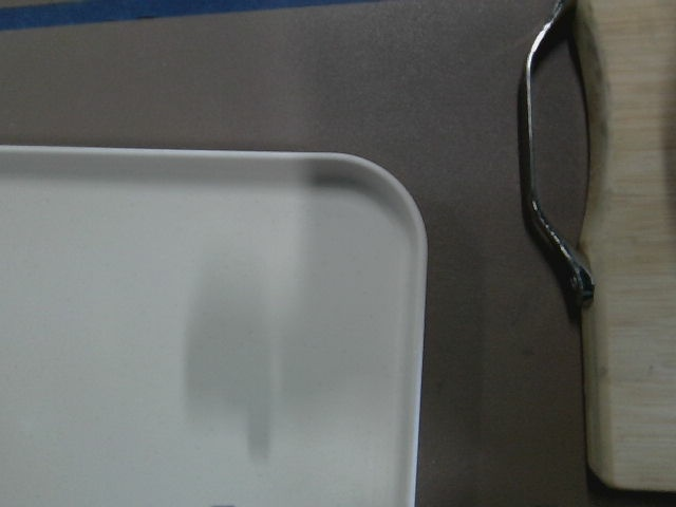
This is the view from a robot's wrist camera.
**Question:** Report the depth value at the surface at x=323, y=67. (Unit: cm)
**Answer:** Roughly 18.6 cm

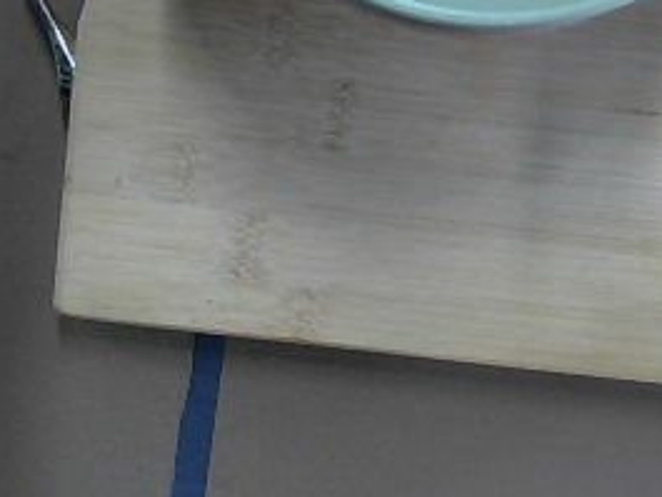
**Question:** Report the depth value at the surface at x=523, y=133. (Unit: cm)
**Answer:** Roughly 31.7 cm

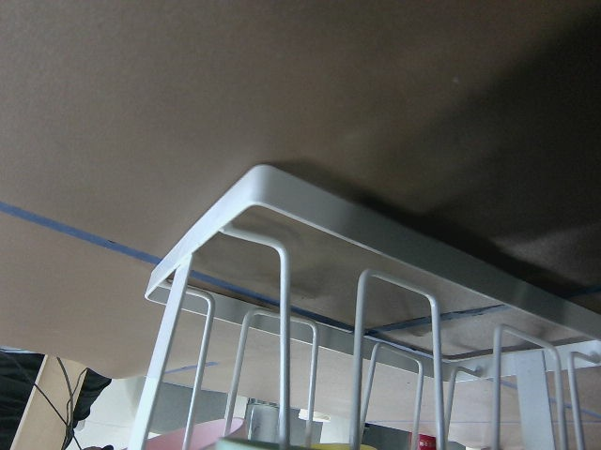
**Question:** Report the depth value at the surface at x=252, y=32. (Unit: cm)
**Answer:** Roughly 9.5 cm

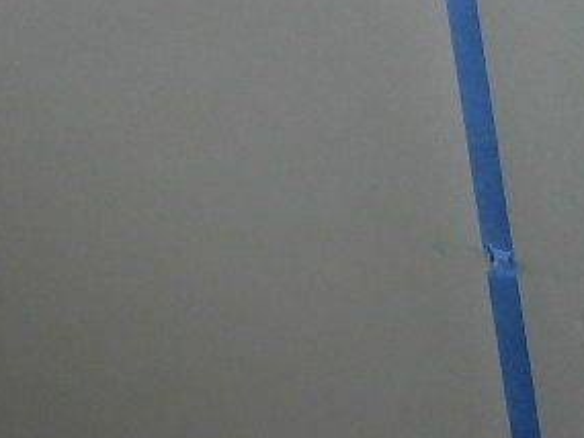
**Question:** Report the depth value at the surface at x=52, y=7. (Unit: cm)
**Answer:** Roughly 32.4 cm

